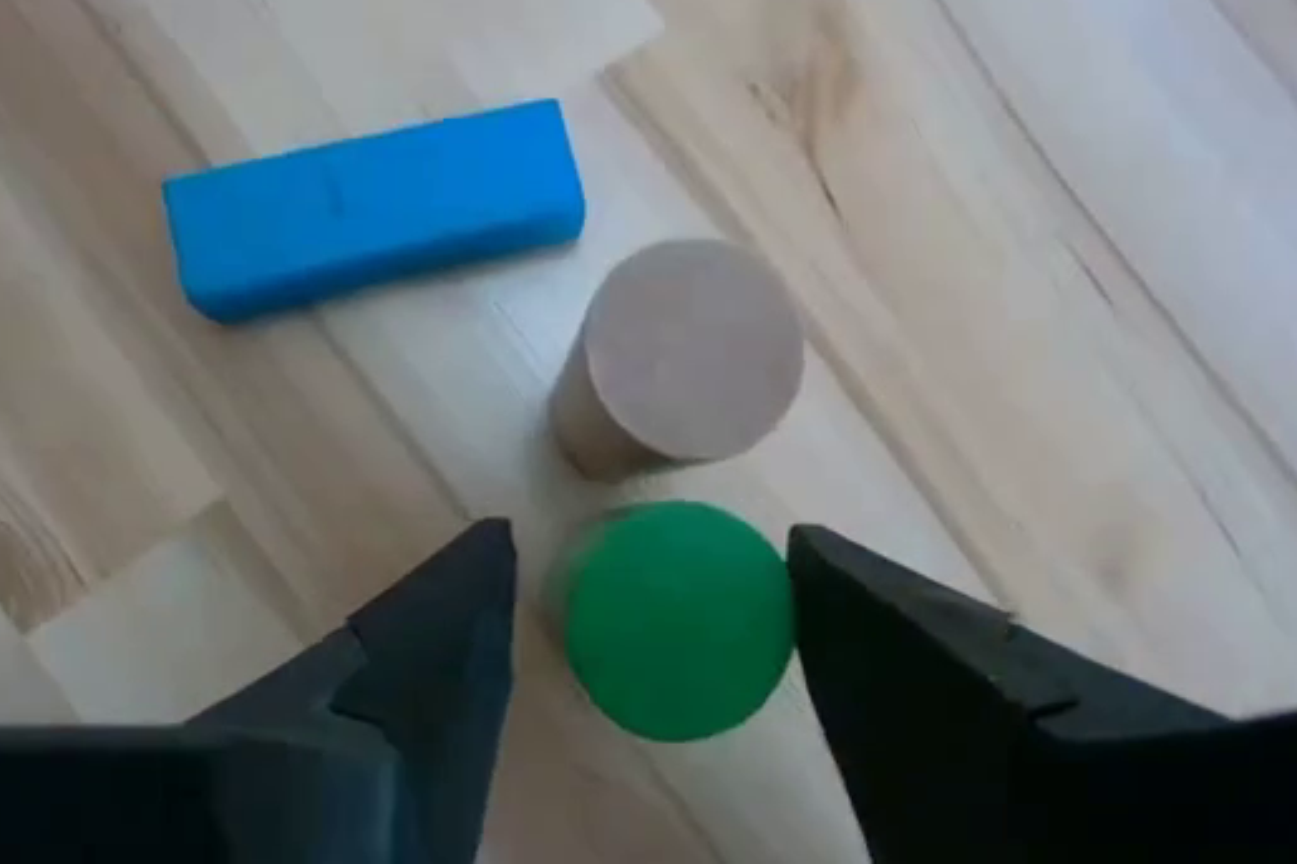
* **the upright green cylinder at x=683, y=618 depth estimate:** 10.3 cm.
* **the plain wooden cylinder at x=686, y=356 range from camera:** 11.0 cm.
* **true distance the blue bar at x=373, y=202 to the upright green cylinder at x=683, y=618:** 9.8 cm.
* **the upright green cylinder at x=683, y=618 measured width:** 2.9 cm.
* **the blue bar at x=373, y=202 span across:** 2.7 cm.
